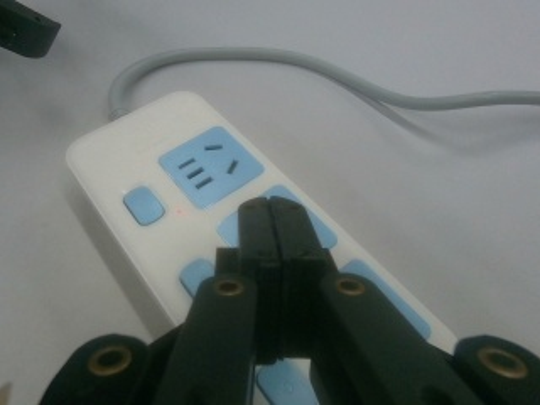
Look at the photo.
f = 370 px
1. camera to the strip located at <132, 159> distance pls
15 centimeters
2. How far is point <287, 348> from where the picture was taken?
8 centimeters
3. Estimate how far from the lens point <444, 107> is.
20 centimeters
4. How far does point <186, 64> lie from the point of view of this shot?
23 centimeters
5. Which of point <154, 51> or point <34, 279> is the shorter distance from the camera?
point <34, 279>
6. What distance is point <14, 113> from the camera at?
20 centimeters
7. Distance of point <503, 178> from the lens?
20 centimeters
